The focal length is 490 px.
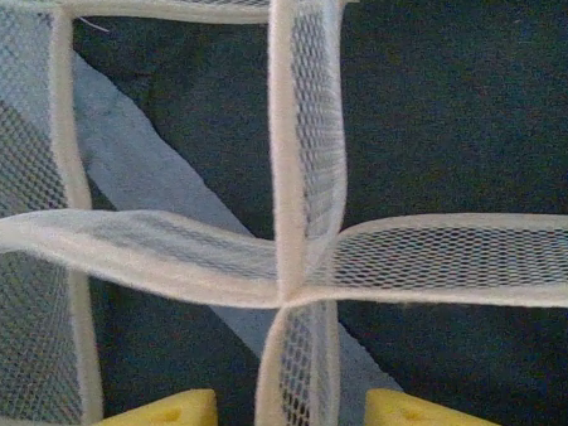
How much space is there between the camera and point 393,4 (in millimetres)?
138

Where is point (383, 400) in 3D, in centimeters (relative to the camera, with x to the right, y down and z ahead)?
(1.7, 3.2, 8.2)

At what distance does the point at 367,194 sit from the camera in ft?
0.460

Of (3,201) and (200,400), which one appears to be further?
(3,201)

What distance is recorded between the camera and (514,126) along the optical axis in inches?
5.33

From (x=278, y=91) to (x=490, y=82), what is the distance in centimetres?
8.4

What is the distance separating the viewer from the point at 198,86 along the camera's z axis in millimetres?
137

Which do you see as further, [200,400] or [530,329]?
[530,329]

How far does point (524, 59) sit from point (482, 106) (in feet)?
0.054

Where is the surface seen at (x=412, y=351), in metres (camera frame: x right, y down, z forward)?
(0.036, 0.039, 0.138)

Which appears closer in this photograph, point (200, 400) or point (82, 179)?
point (200, 400)

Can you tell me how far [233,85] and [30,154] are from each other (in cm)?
5.7

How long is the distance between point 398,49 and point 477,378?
96mm

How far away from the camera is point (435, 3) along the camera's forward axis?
13.6 centimetres

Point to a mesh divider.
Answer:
(291, 218)

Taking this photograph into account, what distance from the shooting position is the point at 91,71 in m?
0.139

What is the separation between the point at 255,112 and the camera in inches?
5.32

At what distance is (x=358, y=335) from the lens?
13.9 centimetres
